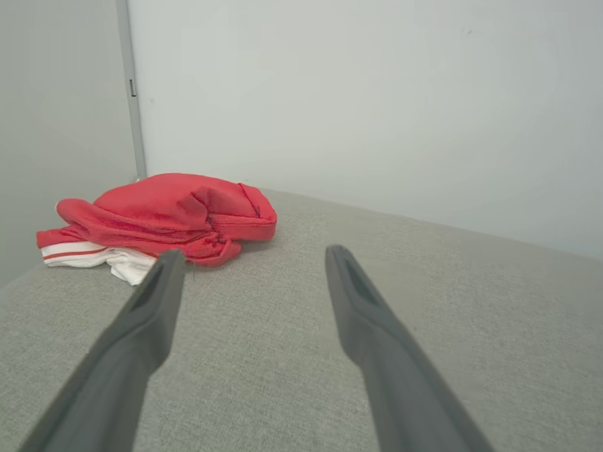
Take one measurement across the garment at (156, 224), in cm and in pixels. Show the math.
Actual size ~ 24.6 cm
Edges: (37, 243), (272, 207)
Apparent size = sqrt((272 - 37)**2 + (243 - 207)**2) = 238 px
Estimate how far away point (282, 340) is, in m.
0.273
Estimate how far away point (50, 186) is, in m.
0.657
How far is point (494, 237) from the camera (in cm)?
45.7
